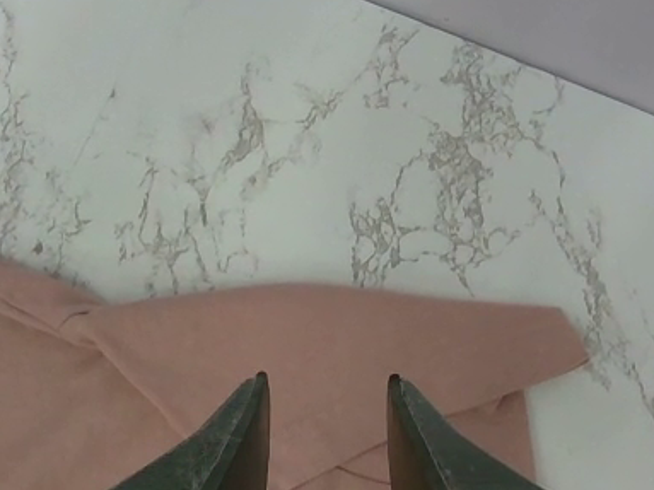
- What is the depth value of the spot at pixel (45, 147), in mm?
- 329 mm
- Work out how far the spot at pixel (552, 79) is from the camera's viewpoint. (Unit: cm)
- 31.8 cm
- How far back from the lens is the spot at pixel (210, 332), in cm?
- 30.3 cm
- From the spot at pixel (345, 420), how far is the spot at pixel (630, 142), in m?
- 0.182 m
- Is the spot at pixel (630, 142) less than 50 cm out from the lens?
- yes
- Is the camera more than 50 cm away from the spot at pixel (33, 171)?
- no
